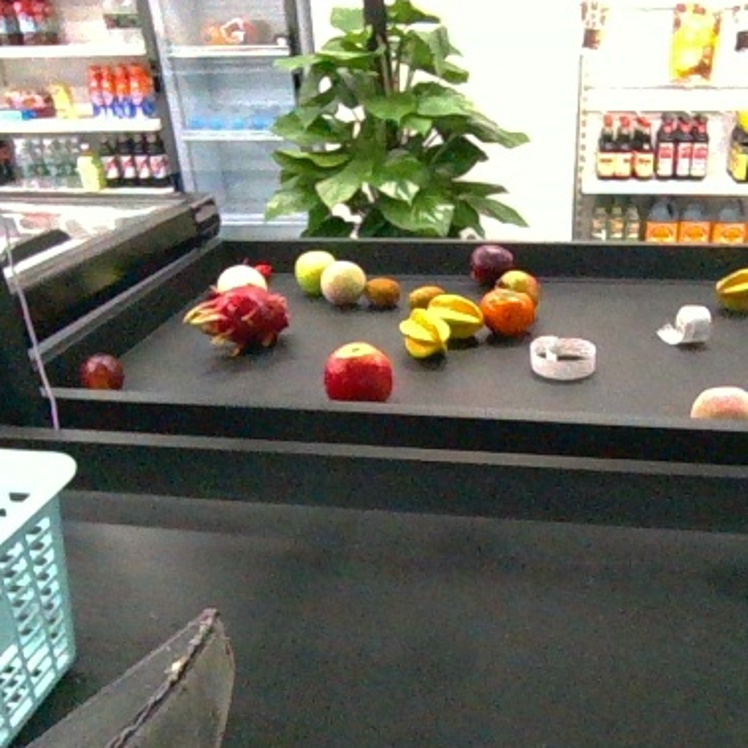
The dragon fruit at [244, 315] measures 3.7 inches across.
In the real world, the longest dimension of the dragon fruit at [244, 315] is about 5.7 inches.
